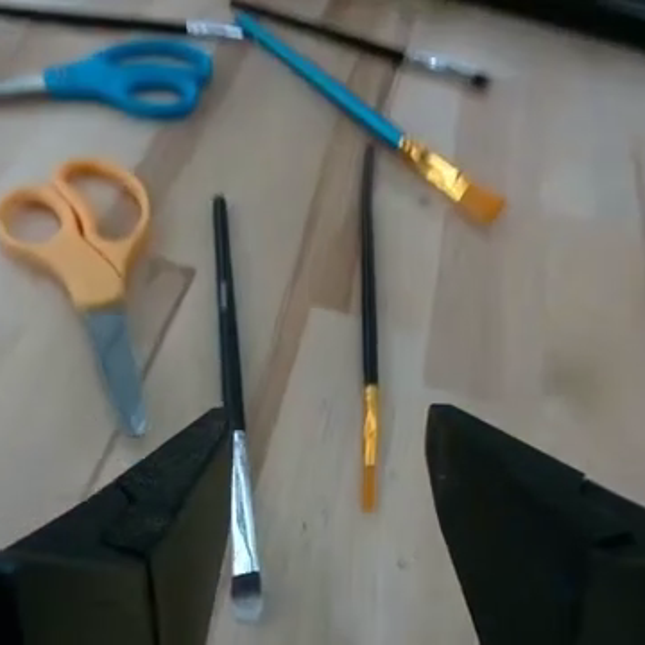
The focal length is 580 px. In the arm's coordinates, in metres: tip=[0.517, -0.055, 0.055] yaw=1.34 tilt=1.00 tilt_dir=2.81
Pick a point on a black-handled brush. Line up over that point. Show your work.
Black-handled brush: pixel (226, 341)
Where the gripper would land: (281, 536)
Offset right in the picture ≈ -0.019 m
Offset up in the picture ≈ 0.061 m
Picture right, in the arm's axes = (cos(yaw), sin(yaw)) = (cos(1.34), sin(1.34)) = (0.229, 0.973)
Picture up, in the arm's axes = (-sin(yaw), cos(yaw)) = (-0.973, 0.229)
Move = offset right × picture right + offset up × picture up = -0.019 × (0.229, 0.973) + 0.061 × (-0.973, 0.229) = (-0.064, -0.005) m
Target = tip + move = (0.517, -0.055) + (-0.064, -0.005) = (0.453, -0.060) m
Distance to move = √((-0.064)² + (-0.005)²) = 0.064 m
Already lined up (within 0.02 m)? 0.064 ≥ 0.02, so no
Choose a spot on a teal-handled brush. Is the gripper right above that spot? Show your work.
Teal-handled brush: pixel (355, 108)
Where the gripper would land: (281, 536)
Offset right in the picture ≈ 0.035 m
Offset up in the picture ≈ 0.199 m
Picture right, in the arm's axes = (cos(yaw), sin(yaw)) = (cos(1.34), sin(1.34)) = (0.229, 0.973)
Picture up, in the arm's axes = (-sin(yaw), cos(yaw)) = (-0.973, 0.229)
Move = offset right × picture right + offset up × picture up = 0.035 × (0.229, 0.973) + 0.199 × (-0.973, 0.229) = (-0.186, 0.080) m
Target = tip + move = (0.517, -0.055) + (-0.186, 0.080) = (0.331, 0.025) m
Distance to move = √((-0.186)² + 0.080²) = 0.202 m
Lined up (within 0.02 m)? 0.202 ≥ 0.02, so no
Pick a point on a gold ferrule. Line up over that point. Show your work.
Gold ferrule: pixel (371, 427)
Where the gripper would land: (281, 536)
Offset right in the picture ≈ 0.028 m
Offset up in the picture ≈ 0.033 m
Picture right, in the arm's axes = (cos(yaw), sin(yaw)) = (cos(1.34), sin(1.34)) = (0.229, 0.973)
Picture up, in the arm's axes = (-sin(yaw), cos(yaw)) = (-0.973, 0.229)
Move = offset right × picture right + offset up × picture up = 0.028 × (0.229, 0.973) + 0.033 × (-0.973, 0.229) = (-0.026, 0.035) m
Target = tip + move = (0.517, -0.055) + (-0.026, 0.035) = (0.491, -0.020) m
Distance to move = √((-0.026)² + 0.035²) = 0.044 m
Already lined up (within 0.02 m)? 0.044 ≥ 0.02, so no
